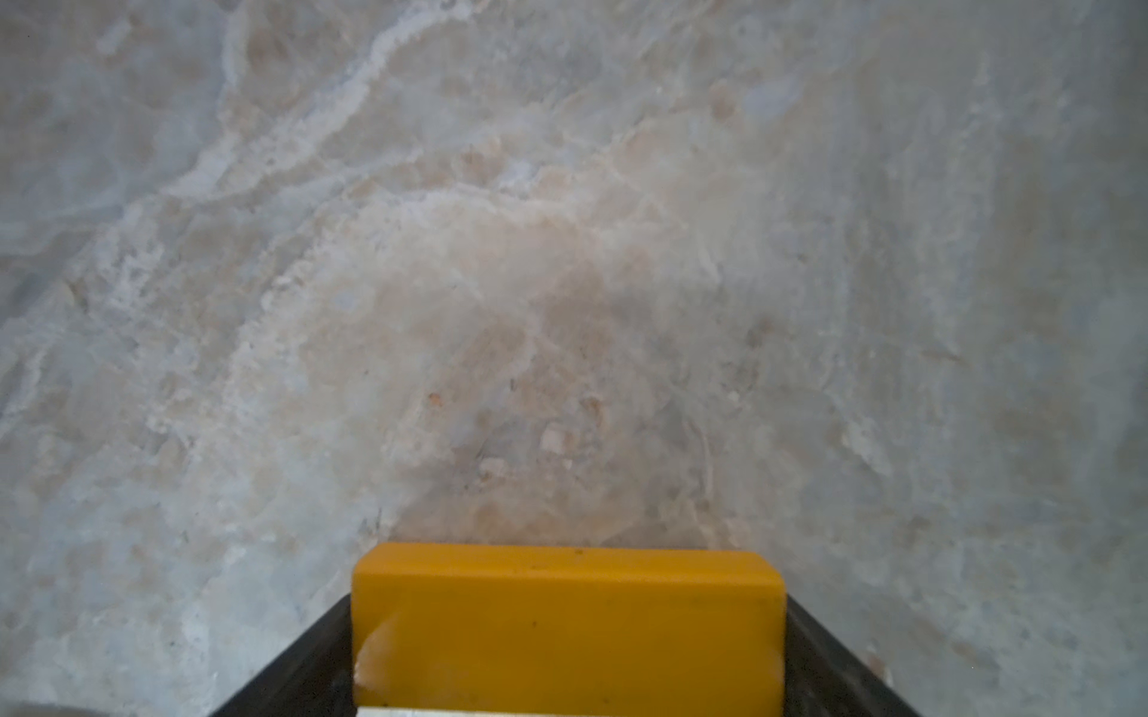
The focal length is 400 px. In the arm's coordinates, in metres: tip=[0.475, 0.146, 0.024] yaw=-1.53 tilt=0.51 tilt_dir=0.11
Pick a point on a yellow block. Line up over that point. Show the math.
Yellow block: at (544, 631)
Spot straight below the gripper: (559, 609)
Offset right in the picture ≈ -0.002 m
Offset up in the picture ≈ 0.003 m
Picture right, in the arm's axes = (cos(yaw), sin(yaw)) = (cos(-1.53), sin(-1.53)) = (0.041, -0.999)
Picture up, in the arm's axes = (-sin(yaw), cos(yaw)) = (0.999, 0.041)
Move = offset right × picture right + offset up × picture up = -0.002 × (0.041, -0.999) + 0.003 × (0.999, 0.041) = (0.003, 0.002) m
Goal = tip + move = (0.475, 0.146) + (0.003, 0.002) = (0.478, 0.148) m
Distance to move = √(0.003² + 0.002²) = 0.004 m
Lined up already (within 0.02 m)? 0.004 < 0.02, so yes
